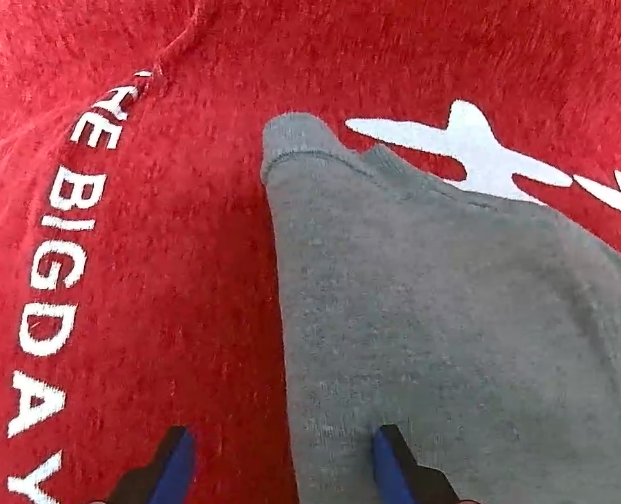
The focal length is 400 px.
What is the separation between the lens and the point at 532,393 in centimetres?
12.9

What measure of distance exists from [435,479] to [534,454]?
0.068 meters

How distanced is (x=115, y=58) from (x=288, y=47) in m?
0.121

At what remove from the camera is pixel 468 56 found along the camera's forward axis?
26.0 centimetres

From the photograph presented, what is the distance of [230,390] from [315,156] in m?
0.106

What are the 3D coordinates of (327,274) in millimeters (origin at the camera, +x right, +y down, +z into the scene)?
(6, 8, 139)

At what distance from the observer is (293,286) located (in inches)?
5.42

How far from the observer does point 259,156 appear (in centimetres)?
21.4

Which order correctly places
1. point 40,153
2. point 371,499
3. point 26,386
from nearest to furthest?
point 371,499
point 26,386
point 40,153

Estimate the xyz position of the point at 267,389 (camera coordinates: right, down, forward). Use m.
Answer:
(-0.018, 0.059, 0.164)

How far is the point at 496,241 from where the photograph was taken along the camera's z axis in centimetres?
17.1

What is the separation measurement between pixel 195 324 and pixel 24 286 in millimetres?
101

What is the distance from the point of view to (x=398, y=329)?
5.22 inches

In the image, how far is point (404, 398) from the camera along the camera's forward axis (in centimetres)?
12.1

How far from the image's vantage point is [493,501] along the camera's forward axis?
0.108m

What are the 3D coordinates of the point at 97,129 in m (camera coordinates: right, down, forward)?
(-0.128, -0.082, 0.215)

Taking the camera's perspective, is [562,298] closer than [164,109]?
Yes

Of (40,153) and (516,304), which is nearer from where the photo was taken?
(516,304)

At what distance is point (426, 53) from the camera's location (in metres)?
0.259

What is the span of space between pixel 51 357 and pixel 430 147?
0.248 metres

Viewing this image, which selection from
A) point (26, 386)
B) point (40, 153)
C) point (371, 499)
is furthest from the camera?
point (40, 153)

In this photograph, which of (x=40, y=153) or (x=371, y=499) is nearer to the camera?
(x=371, y=499)

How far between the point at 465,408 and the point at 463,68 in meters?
0.251
